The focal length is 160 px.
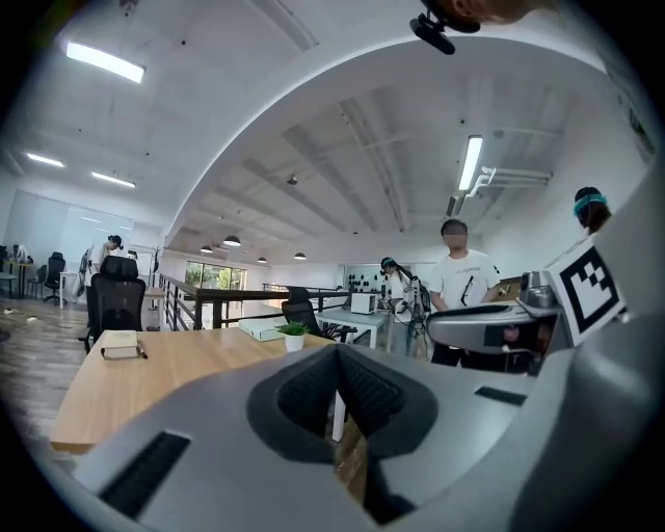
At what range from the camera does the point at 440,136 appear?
1.718 m

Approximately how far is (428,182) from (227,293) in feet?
13.100

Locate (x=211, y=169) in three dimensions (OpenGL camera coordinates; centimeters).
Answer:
(-123.2, 99.8, -120.5)

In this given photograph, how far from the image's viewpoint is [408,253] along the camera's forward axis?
5.523m

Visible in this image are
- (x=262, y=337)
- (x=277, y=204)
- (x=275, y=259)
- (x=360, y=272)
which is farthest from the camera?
(x=275, y=259)

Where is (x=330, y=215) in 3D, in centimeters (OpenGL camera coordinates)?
(-4.9, 186.0, -543.4)

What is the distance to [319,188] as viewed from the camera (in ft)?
12.855

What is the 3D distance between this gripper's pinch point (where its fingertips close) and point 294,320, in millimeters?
1342

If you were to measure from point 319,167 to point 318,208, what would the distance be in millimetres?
1988

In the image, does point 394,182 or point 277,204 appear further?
point 277,204

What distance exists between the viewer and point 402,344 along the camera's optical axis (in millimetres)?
1720

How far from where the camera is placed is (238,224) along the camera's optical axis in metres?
5.461

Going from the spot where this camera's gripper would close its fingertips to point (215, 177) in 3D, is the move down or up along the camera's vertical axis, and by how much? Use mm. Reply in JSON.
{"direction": "up", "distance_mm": 1036}

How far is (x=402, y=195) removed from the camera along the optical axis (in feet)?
11.698

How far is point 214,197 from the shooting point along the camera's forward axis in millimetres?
3866

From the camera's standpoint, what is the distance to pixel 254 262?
7.349m

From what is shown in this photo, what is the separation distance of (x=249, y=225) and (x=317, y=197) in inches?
122.69

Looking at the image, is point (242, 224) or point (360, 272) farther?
point (360, 272)

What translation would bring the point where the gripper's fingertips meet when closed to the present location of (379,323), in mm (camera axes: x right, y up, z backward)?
(496, -546, -1463)

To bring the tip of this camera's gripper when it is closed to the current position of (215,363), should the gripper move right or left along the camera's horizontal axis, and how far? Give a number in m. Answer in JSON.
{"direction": "left", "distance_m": 0.478}

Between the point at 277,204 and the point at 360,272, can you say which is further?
the point at 360,272

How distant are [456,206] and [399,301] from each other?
2.466m

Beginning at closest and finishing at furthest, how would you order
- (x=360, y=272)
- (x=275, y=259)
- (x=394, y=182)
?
(x=394, y=182) < (x=360, y=272) < (x=275, y=259)

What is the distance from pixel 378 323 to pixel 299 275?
5.909m

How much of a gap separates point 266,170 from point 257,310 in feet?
19.965

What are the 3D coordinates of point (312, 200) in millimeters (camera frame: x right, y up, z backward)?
(-609, 2053, -4512)

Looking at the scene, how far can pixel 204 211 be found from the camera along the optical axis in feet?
14.049
